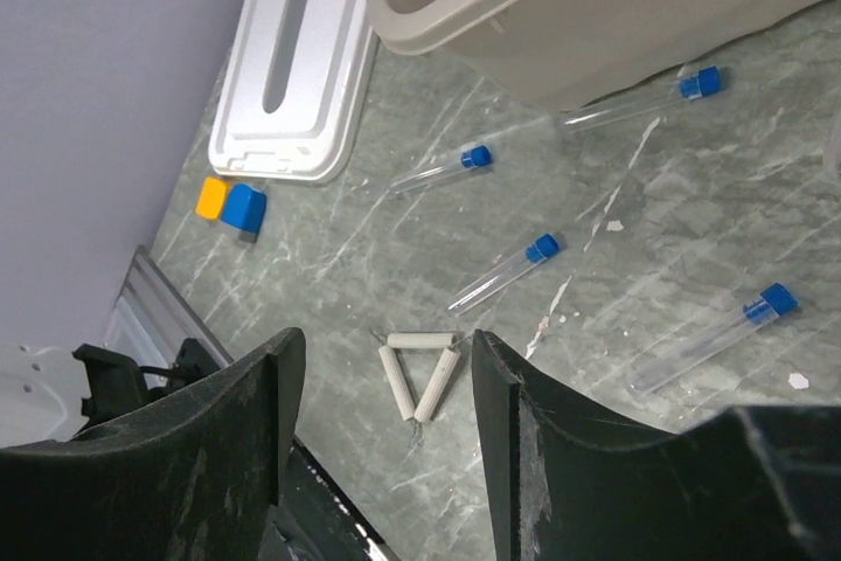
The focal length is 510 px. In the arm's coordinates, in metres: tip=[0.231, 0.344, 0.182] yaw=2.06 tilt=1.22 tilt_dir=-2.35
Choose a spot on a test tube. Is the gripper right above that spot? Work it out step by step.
Test tube: pixel (753, 314)
Spot straight below the gripper: (590, 371)
Error right in the image ≈ 0.081 m
Error up in the image ≈ 0.022 m
Image right, in the arm's axes = (cos(yaw), sin(yaw)) = (cos(2.06), sin(2.06)) = (-0.470, 0.883)
Image up, in the arm's axes = (-sin(yaw), cos(yaw)) = (-0.883, -0.470)
Move = error right * image right + error up * image up = 0.081 * (-0.470, 0.883) + 0.022 * (-0.883, -0.470) = (-0.057, 0.061) m
Target = tip + move = (0.231, 0.344) + (-0.057, 0.061) = (0.174, 0.405) m
Length of the move = sqrt((-0.057)^2 + 0.061^2) = 0.083 m
Lined up (within 0.02 m)? 0.083 >= 0.02, so no
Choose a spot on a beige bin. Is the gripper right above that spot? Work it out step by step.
Beige bin: pixel (564, 52)
Spot straight below the gripper: (590, 371)
Error right in the image ≈ 0.028 m (as if seen from straight overhead; perspective puts the point's pixel left of the landing spot)
Error up in the image ≈ 0.140 m
Image right, in the arm's axes = (cos(yaw), sin(yaw)) = (cos(2.06), sin(2.06)) = (-0.470, 0.883)
Image up, in the arm's axes = (-sin(yaw), cos(yaw)) = (-0.883, -0.470)
Move = error right * image right + error up * image up = 0.028 * (-0.470, 0.883) + 0.140 * (-0.883, -0.470) = (-0.137, -0.041) m
Target = tip + move = (0.231, 0.344) + (-0.137, -0.041) = (0.094, 0.303) m
Length of the move = sqrt((-0.137)^2 + (-0.041)^2) = 0.143 m
Lined up (within 0.02 m)? 0.143 >= 0.02, so no
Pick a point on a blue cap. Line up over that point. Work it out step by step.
Blue cap: pixel (475, 158)
Spot straight below the gripper: (590, 371)
Error right in the image ≈ -0.060 m
Error up in the image ≈ 0.141 m
Image right, in the arm's axes = (cos(yaw), sin(yaw)) = (cos(2.06), sin(2.06)) = (-0.470, 0.883)
Image up, in the arm's axes = (-sin(yaw), cos(yaw)) = (-0.883, -0.470)
Move = error right * image right + error up * image up = -0.060 * (-0.470, 0.883) + 0.141 * (-0.883, -0.470) = (-0.096, -0.119) m
Target = tip + move = (0.231, 0.344) + (-0.096, -0.119) = (0.135, 0.225) m
Length of the move = sqrt((-0.096)^2 + (-0.119)^2) = 0.153 m
Lined up before moving (within 0.02 m)? 0.153 >= 0.02, so no
